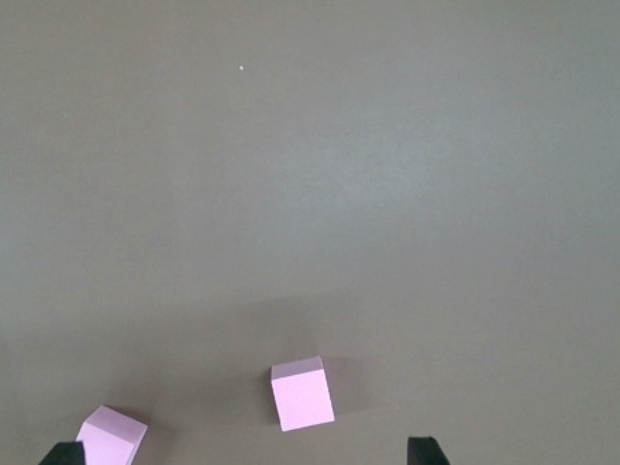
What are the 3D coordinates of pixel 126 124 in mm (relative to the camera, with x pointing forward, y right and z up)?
(651, -222, 130)

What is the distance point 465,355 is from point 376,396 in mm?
119

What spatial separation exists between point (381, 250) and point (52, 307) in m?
0.41

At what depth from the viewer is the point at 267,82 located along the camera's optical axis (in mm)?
657

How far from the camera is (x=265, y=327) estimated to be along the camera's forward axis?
0.66 metres

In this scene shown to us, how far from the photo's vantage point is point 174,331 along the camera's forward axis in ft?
2.15

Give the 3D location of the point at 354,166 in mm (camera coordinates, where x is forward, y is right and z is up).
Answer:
(661, 52, 78)

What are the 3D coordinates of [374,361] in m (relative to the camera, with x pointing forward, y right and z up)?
(0.663, 0.077, -0.157)

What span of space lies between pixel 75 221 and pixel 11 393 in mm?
229

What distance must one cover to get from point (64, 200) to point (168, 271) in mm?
153

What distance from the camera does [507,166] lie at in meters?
0.67

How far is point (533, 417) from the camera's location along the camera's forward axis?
2.196ft

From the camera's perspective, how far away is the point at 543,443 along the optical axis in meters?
0.67

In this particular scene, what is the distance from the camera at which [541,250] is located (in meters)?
0.67

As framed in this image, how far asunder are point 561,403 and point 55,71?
28.98 inches

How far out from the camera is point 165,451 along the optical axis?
65.5cm

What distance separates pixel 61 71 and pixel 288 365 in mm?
448

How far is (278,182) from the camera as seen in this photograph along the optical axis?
0.66 m
